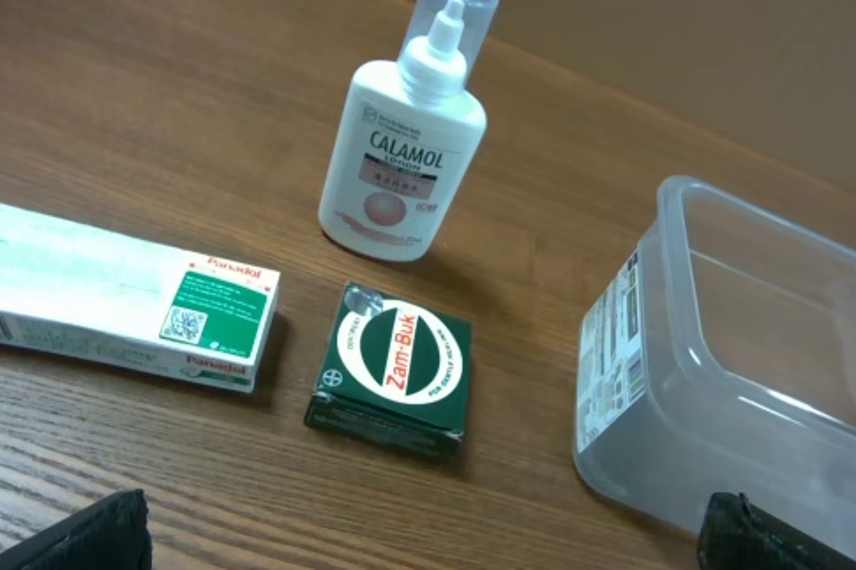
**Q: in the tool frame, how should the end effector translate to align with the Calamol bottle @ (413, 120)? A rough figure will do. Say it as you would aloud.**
Left: six millimetres, up: forty-one millimetres

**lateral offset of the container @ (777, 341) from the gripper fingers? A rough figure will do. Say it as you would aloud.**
Right: one hundred ninety-five millimetres

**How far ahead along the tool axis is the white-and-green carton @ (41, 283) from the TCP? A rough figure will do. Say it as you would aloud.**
One hundred twenty-one millimetres

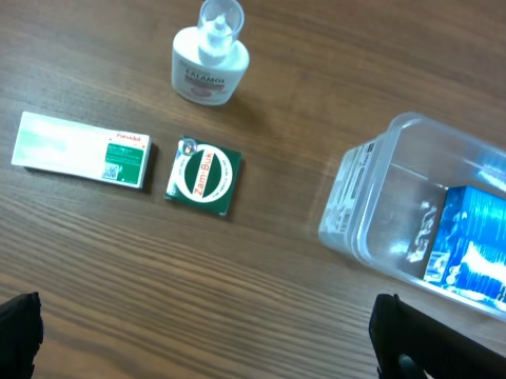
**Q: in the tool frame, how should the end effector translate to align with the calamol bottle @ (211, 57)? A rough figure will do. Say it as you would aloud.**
Right: three millimetres, up: forty-nine millimetres

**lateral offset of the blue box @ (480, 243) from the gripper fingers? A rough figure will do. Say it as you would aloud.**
Right: two hundred seventy-four millimetres

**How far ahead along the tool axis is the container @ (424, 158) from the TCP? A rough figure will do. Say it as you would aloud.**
Two hundred forty-nine millimetres

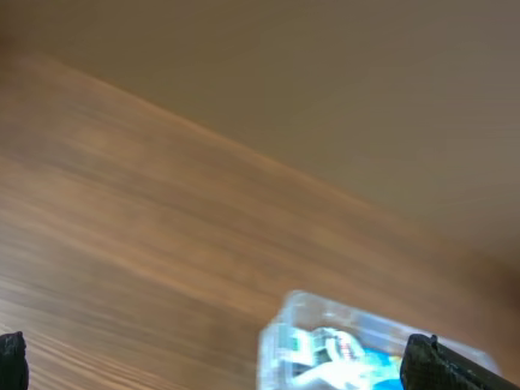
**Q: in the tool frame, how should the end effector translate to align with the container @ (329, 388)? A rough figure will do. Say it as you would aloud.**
Right: one hundred thirty-four millimetres, down: three hundred twelve millimetres

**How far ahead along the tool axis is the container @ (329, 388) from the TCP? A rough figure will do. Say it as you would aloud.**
Two hundred fifty-two millimetres

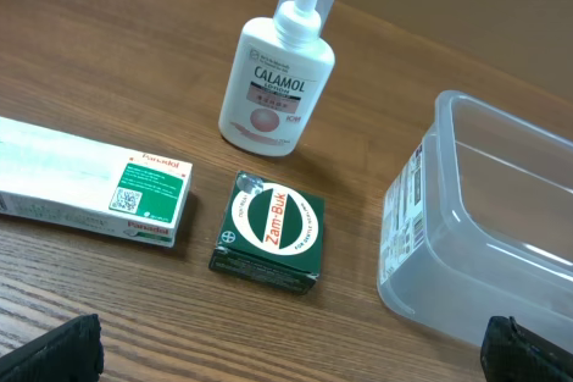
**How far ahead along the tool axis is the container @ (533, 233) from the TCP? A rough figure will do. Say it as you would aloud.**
Two hundred sixteen millimetres

